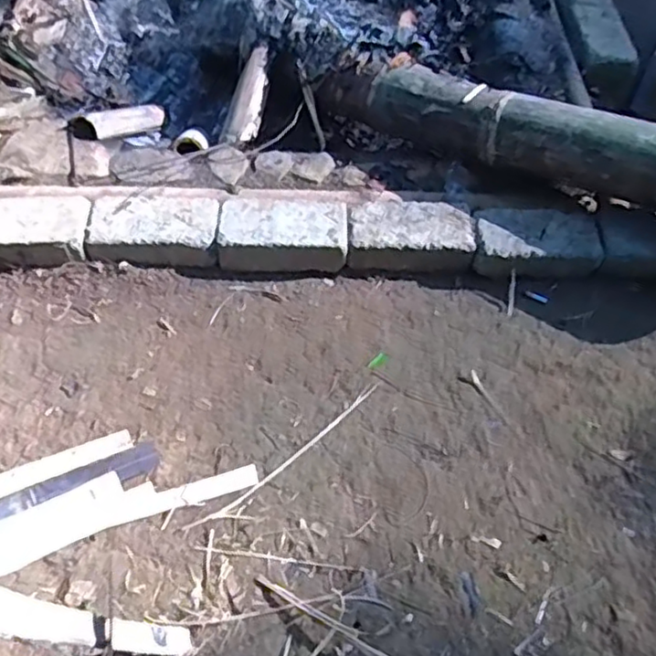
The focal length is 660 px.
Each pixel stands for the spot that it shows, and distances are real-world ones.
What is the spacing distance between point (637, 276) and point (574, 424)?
0.305m

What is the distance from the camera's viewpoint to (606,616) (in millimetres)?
801

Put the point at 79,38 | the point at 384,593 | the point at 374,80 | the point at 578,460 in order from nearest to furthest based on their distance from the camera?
1. the point at 384,593
2. the point at 578,460
3. the point at 374,80
4. the point at 79,38

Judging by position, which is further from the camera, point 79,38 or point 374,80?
point 79,38

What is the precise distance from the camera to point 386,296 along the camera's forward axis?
108.8cm

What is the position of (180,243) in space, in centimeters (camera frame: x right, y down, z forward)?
(-23.5, -13.4, 105.1)

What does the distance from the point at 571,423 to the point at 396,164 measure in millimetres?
546

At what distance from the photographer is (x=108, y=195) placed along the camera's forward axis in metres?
1.113

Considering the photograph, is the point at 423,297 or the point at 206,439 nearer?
the point at 206,439

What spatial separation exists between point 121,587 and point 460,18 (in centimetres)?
137.7

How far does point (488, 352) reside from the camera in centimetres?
102.8

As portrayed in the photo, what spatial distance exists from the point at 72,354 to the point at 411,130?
684mm

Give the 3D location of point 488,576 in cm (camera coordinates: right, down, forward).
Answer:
(20.0, 30.9, 82.4)

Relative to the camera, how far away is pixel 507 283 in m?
1.083

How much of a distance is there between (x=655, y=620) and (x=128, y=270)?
0.889 meters

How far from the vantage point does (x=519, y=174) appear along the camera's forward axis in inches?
46.40

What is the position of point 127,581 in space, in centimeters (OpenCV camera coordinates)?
(-24.6, 31.1, 81.2)

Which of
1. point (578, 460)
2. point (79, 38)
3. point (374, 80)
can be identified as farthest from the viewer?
point (79, 38)

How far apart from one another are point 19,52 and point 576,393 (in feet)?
4.045

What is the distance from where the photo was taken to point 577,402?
976 millimetres

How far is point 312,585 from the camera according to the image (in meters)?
0.807

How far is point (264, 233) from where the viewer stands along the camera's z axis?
1.056m

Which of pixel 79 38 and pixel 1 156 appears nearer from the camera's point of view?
pixel 1 156
